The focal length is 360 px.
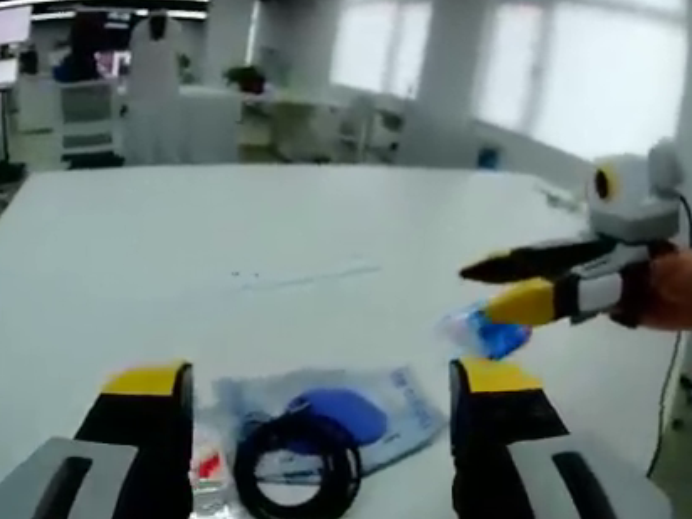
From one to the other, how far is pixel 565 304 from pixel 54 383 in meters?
0.463

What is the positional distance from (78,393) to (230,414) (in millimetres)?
170

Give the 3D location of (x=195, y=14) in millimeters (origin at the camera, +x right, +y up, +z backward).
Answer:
(-2394, 3925, -4391)

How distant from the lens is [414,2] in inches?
112.19

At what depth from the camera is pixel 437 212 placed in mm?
962

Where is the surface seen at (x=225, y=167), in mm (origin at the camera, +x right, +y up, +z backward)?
(-350, 266, -977)

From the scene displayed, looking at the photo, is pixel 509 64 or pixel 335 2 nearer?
pixel 509 64

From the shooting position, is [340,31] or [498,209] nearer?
[498,209]

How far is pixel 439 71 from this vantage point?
9.348ft

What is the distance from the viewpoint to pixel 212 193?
2.586 ft

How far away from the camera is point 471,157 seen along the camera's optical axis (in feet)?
9.058

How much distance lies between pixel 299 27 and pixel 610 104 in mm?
4573

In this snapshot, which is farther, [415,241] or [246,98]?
[246,98]

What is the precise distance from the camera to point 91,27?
1.893 metres

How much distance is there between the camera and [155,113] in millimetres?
2160

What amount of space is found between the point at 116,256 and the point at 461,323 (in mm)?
562

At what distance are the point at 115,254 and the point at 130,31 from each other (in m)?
2.947

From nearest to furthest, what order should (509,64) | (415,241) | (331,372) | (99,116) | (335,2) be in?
1. (331,372)
2. (415,241)
3. (99,116)
4. (509,64)
5. (335,2)

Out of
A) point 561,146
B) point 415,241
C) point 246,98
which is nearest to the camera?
point 415,241

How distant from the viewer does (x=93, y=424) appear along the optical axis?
0.211ft

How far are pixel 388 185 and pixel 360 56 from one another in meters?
3.309

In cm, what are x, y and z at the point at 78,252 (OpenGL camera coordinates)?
(-44.2, -0.3, -47.2)

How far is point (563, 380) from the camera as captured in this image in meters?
0.438
